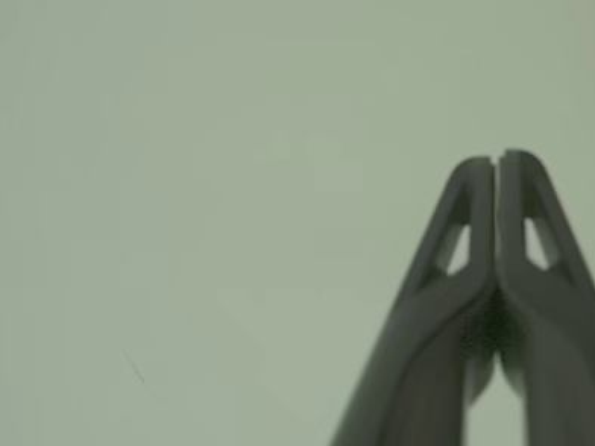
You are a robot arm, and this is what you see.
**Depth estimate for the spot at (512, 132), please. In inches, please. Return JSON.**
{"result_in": 23.4}

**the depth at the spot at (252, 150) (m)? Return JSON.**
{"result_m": 0.631}

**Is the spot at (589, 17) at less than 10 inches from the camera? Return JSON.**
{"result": false}

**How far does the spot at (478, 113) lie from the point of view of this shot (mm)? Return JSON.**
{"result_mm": 588}

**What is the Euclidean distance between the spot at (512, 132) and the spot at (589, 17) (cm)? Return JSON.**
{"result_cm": 11.4}

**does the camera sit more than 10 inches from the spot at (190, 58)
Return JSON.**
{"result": true}

